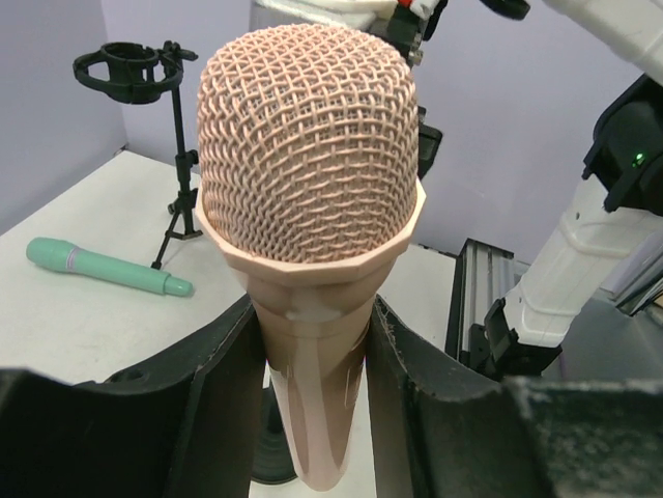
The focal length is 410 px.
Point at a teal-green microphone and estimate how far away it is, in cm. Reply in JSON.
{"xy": [108, 270], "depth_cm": 57.9}
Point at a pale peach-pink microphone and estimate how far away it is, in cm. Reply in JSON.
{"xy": [309, 156], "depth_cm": 6.8}
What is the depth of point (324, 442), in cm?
15.2
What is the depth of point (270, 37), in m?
0.076
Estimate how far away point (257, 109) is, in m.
0.066
